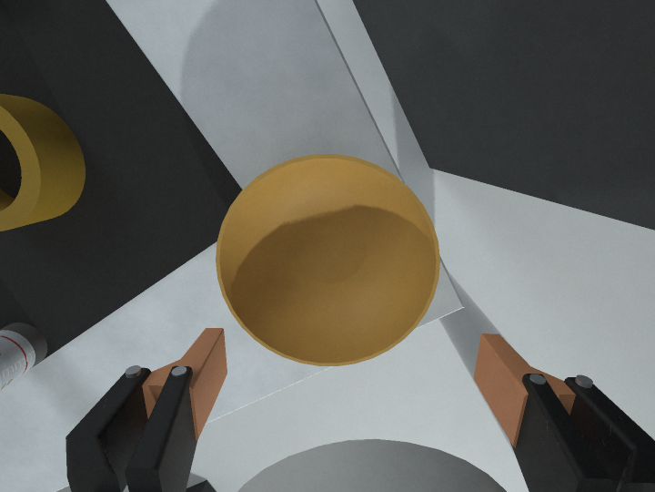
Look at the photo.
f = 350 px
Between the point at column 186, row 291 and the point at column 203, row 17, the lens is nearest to the point at column 203, row 17.
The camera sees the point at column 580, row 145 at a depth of 35.1cm.
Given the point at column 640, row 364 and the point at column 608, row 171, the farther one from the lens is the point at column 640, row 364.
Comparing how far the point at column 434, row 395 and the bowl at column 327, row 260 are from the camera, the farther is the point at column 434, row 395.
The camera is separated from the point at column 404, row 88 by 91.6cm.
